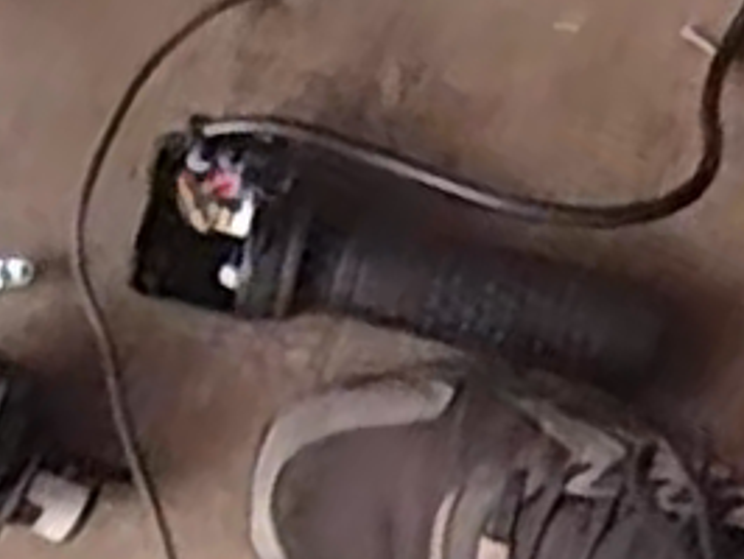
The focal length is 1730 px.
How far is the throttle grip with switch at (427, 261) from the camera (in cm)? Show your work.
Opposite edges: (143, 204), (681, 311)
True size ≈ 17.1 cm
Size in the image = √((681 - 143)² + (311 - 204)²) = 549 px
Depth = focal length × true size / size in the image = 1730 × 17.1 / 549 = 53.9 cm
